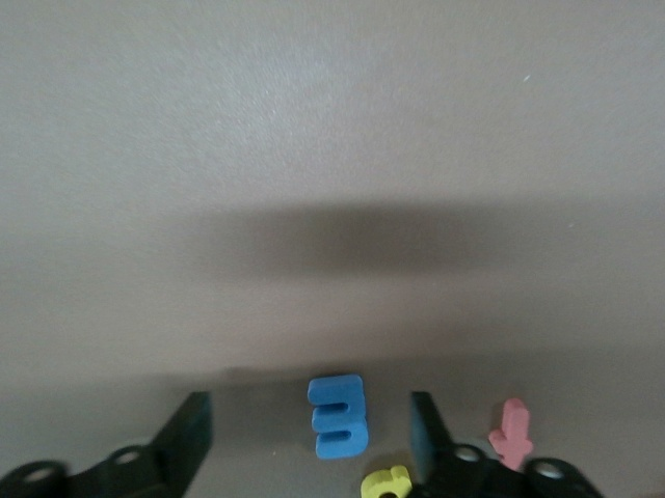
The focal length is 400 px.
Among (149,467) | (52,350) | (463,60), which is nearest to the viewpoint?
(149,467)

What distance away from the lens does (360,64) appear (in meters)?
0.152

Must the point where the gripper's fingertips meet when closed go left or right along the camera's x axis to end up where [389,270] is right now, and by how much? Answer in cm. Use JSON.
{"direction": "right", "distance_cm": 3.3}

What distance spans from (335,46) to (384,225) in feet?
0.233

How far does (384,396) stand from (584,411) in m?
0.093

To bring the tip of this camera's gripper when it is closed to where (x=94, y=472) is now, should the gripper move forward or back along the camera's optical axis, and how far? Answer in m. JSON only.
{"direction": "back", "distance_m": 0.055}

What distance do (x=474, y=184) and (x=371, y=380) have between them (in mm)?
95

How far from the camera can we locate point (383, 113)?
0.510 feet

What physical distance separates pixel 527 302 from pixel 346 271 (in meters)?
0.079

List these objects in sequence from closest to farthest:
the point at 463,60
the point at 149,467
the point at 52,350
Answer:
1. the point at 149,467
2. the point at 463,60
3. the point at 52,350

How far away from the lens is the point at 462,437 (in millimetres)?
186

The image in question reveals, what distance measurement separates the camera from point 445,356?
0.580 ft

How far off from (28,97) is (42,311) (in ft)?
0.284

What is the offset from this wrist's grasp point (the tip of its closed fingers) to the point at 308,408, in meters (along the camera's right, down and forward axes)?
(-0.002, 0.008, 0.017)

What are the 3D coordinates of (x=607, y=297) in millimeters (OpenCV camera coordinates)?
(118, 19, 173)

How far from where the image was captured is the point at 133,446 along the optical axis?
0.112m

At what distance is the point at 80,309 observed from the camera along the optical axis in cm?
16.9

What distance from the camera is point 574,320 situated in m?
0.175

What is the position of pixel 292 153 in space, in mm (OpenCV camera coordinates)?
(-17, -40, 158)

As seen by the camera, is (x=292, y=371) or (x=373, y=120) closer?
(x=373, y=120)

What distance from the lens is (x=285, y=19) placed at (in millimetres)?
148

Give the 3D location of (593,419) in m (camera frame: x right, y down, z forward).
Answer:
(0.120, 0.077, 0.185)

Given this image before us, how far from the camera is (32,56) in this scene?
14.9 cm

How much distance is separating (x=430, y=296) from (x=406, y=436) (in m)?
0.068

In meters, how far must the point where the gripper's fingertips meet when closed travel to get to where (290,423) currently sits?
0.026

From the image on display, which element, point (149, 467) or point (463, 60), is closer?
point (149, 467)

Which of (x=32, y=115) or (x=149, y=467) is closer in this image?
(x=149, y=467)
